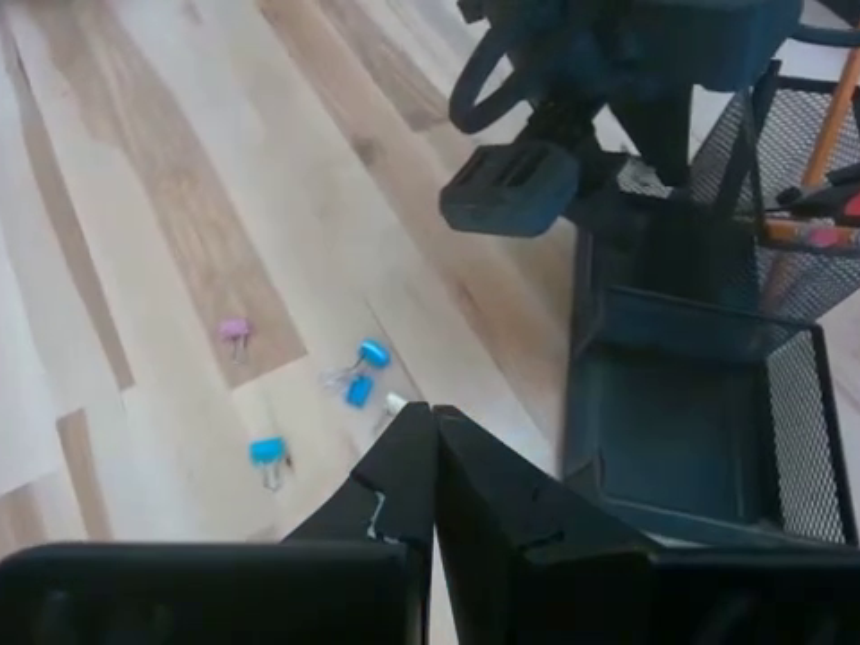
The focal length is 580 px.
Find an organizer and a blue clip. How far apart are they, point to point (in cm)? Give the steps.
Organizer: pixel (706, 457), depth ≈ 29.3 cm
Blue clip: pixel (361, 386), depth ≈ 30.9 cm
Difference across the image ≈ 17.9 cm
Depth difference = 30.9 - 29.3 = 1.6 cm
Total distance = √(difference across the image² + depth difference²) = √(17.9² + 1.6²) = 18.0 cm
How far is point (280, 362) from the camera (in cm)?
31.7
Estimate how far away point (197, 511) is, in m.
0.28
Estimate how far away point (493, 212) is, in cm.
22.8
